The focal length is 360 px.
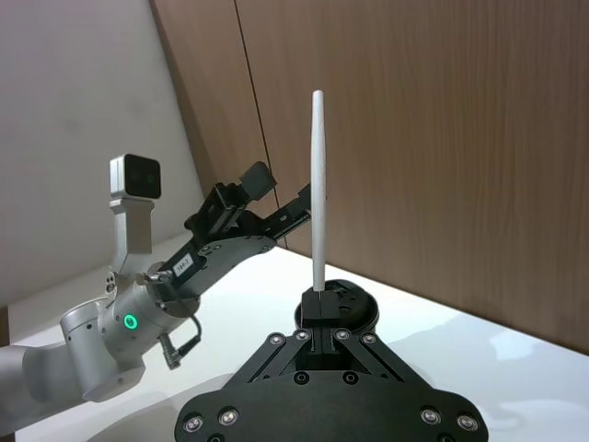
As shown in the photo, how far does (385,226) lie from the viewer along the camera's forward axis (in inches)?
21.69

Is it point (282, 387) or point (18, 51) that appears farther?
point (18, 51)

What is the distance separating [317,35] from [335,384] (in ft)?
1.67

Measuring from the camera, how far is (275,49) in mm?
589

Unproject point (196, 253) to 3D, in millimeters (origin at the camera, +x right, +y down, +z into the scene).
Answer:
(-77, 25, 280)

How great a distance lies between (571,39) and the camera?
30.3 cm

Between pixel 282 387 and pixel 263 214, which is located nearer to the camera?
pixel 282 387

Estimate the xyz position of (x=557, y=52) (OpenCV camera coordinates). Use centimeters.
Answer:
(22.8, -14.8, 31.3)

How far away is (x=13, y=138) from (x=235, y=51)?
50.3 centimetres

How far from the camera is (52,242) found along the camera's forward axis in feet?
2.74

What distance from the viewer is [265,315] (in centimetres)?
56.9

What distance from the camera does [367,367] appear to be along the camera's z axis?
130 millimetres

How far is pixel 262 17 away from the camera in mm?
582

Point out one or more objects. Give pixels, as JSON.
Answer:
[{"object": "straw", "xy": [317, 193]}]

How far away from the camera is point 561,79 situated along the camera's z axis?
31.8 centimetres

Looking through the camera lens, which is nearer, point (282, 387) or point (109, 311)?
point (282, 387)

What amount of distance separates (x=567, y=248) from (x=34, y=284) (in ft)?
3.32

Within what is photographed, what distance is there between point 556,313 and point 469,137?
0.717 feet
